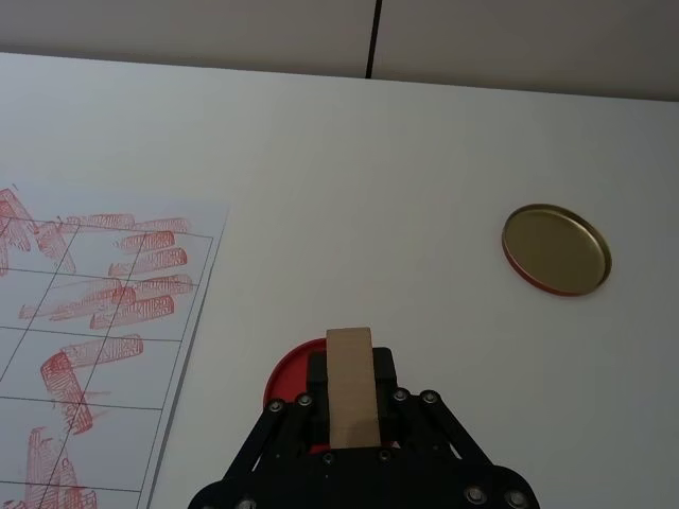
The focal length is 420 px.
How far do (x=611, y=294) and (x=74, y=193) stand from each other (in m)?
0.33

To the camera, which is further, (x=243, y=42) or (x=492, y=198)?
(x=243, y=42)

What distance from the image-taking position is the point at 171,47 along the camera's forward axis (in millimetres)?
333

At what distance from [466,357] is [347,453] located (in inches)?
4.73

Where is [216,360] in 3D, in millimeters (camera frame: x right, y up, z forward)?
(-60, -52, 207)

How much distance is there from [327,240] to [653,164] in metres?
0.27

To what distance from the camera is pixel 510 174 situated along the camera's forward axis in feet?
0.98

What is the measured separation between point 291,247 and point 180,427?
0.11m

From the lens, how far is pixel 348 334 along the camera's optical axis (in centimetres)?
16.4

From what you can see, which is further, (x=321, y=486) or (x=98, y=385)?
(x=98, y=385)

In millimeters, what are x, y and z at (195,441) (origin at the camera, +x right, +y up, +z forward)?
(-63, -83, 185)

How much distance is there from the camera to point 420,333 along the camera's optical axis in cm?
22.4

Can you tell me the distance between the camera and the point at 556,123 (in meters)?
0.34

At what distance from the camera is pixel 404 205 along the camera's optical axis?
274 mm

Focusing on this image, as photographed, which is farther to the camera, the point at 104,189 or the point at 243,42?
the point at 243,42

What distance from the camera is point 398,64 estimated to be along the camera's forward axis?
1.141 feet

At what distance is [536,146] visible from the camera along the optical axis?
318 mm
